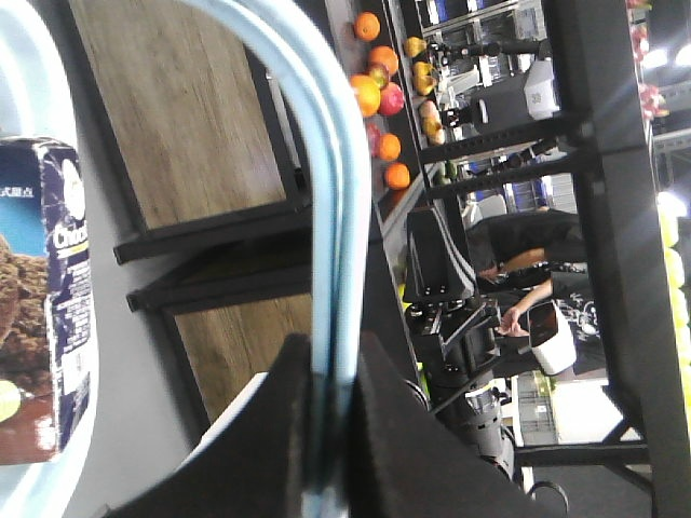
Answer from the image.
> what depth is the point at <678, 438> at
150.9 centimeters
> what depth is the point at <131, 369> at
144.6 centimeters
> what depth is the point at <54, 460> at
21.2 centimeters
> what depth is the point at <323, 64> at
9.0 centimeters
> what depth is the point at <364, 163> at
9.4 centimeters
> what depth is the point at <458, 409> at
41.7 centimeters
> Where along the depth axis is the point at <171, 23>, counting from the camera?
119.7 centimeters
